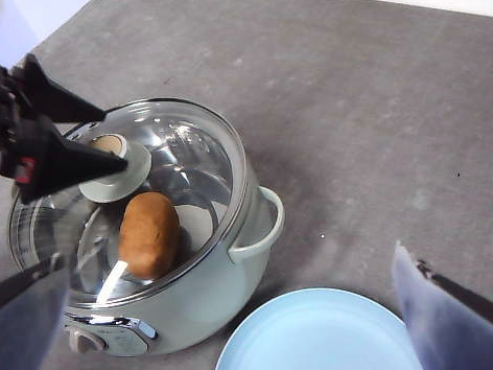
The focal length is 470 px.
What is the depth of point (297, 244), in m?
0.532
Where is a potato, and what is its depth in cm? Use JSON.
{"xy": [150, 232], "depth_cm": 46.4}
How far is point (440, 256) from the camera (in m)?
0.485
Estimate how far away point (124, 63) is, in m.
0.822
